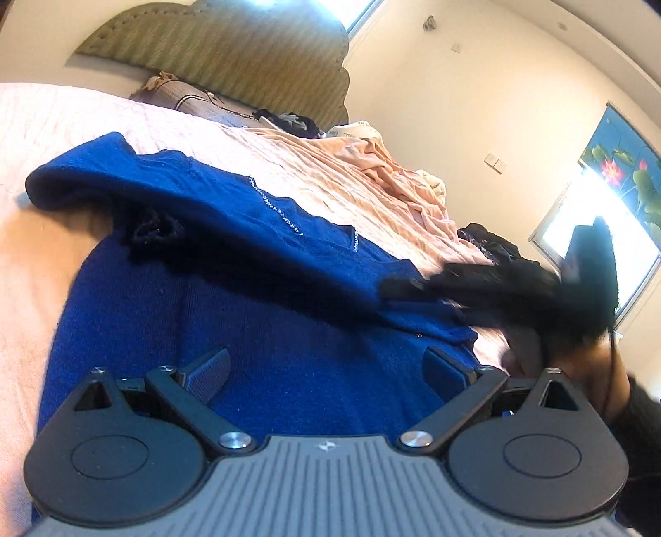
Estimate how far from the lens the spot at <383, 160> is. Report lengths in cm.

103.4 cm

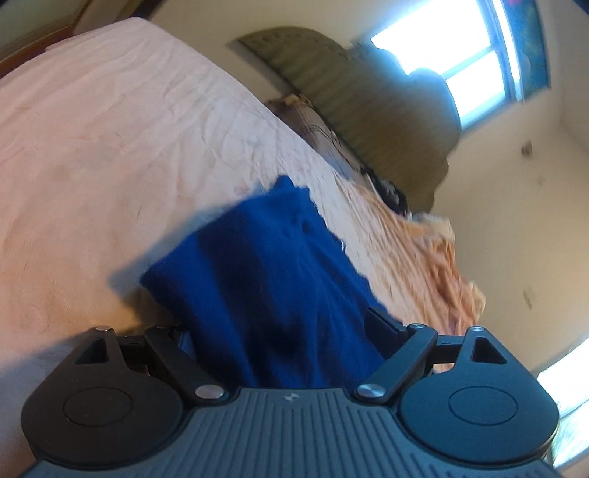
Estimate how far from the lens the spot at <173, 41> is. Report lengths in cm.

30.5 cm

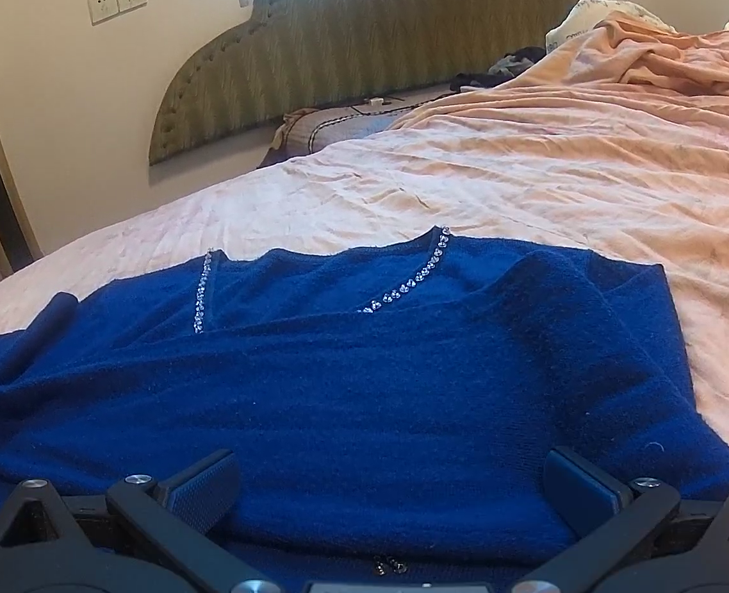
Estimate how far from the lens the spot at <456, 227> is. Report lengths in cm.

31.2 cm

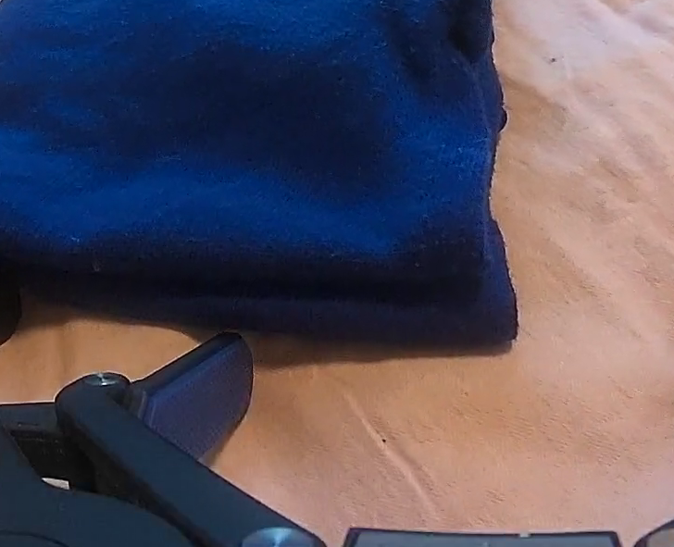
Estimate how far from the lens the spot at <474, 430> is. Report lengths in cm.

13.2 cm

